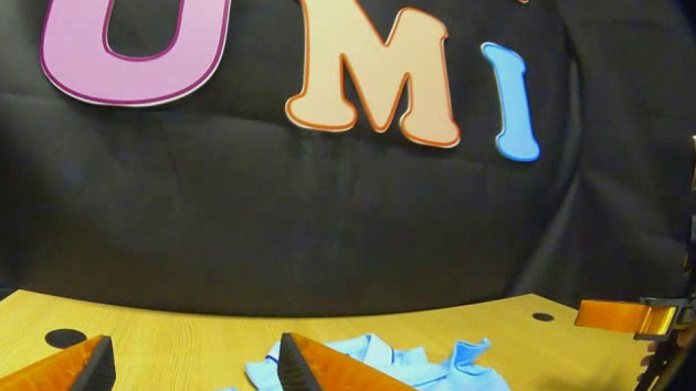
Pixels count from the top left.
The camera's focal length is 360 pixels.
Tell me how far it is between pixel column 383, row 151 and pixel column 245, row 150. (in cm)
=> I get 22.8 cm.
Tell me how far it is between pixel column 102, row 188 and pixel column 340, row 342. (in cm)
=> I get 42.6 cm.
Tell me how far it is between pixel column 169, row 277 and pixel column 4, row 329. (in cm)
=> I get 26.7 cm.
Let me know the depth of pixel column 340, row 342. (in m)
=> I'd estimate 0.458 m.
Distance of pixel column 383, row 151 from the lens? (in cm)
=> Maybe 58.6 cm.
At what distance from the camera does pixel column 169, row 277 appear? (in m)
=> 0.474 m or so.
